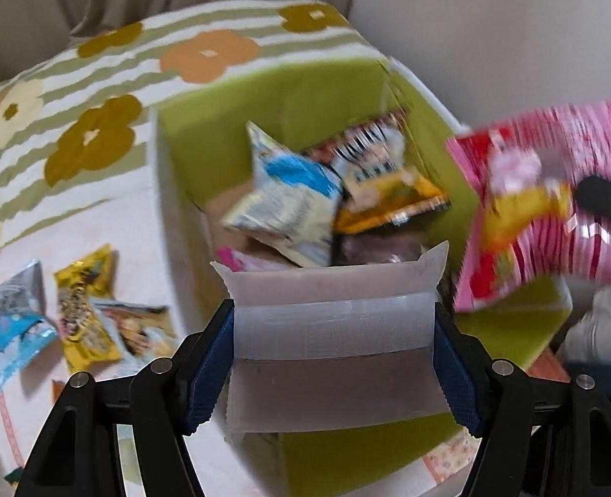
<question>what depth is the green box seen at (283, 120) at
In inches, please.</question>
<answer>12.1in.</answer>
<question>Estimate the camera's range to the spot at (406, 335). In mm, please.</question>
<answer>97mm.</answer>
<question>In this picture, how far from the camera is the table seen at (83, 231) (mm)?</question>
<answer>303mm.</answer>
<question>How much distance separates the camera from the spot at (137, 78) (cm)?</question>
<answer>68.1cm.</answer>
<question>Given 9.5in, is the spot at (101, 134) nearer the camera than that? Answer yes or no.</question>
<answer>No.</answer>
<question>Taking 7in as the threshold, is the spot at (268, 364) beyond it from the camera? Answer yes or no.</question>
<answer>No.</answer>
